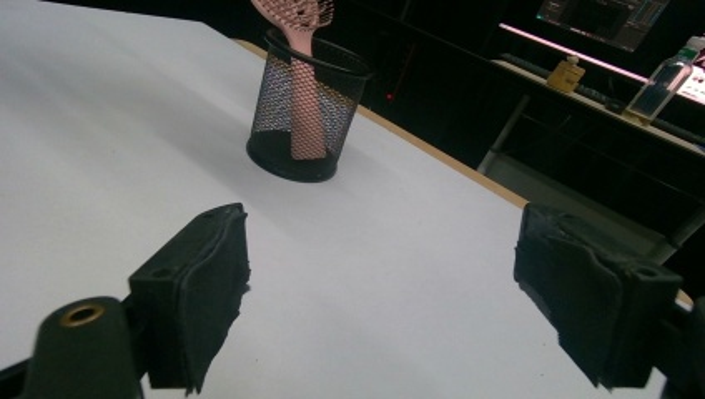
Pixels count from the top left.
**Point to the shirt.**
Not in this picture.

**Could you estimate how far pixel [150, 22] is from the camera?**
0.518 meters.

**How distant is pixel [511, 17] from the cup at pixel [306, 105]?**
1.519 meters.

